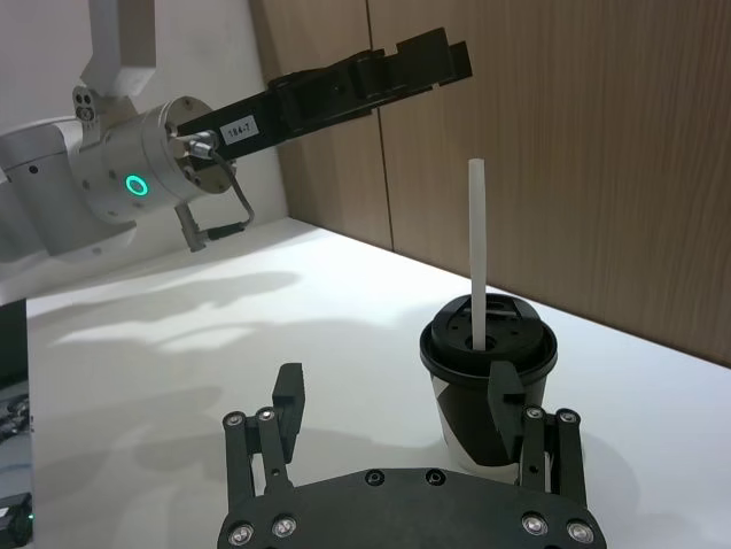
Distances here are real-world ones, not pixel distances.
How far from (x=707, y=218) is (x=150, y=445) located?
1.666 feet

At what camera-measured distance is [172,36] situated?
0.78 metres

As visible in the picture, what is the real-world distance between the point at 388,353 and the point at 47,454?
1.076 feet

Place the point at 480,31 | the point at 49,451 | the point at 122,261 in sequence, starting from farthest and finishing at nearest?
the point at 122,261 → the point at 480,31 → the point at 49,451

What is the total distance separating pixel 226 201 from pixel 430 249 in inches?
18.09

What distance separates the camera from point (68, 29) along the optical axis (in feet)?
2.27

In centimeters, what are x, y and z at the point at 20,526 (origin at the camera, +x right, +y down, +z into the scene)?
(-79.5, 58.0, 103.5)

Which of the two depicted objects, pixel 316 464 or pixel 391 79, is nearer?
pixel 391 79

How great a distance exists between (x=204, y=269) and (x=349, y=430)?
0.48m

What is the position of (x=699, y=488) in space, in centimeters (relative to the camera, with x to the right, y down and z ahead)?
(21.7, 13.9, 28.9)

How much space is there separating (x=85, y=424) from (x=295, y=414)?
38.5cm

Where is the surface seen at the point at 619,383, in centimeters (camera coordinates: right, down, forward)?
(22.0, 9.4, 38.8)

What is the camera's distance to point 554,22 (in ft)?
1.33

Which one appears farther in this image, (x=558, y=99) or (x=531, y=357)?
(x=558, y=99)

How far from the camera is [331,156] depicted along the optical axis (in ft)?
2.60

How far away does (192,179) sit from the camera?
249 mm

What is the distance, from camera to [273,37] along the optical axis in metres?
0.81

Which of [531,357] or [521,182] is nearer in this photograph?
[531,357]

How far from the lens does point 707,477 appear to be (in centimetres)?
29.6

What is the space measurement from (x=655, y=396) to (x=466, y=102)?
0.36 metres

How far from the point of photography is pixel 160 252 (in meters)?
0.86

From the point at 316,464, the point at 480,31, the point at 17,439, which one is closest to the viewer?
the point at 316,464

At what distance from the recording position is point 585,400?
0.37 meters
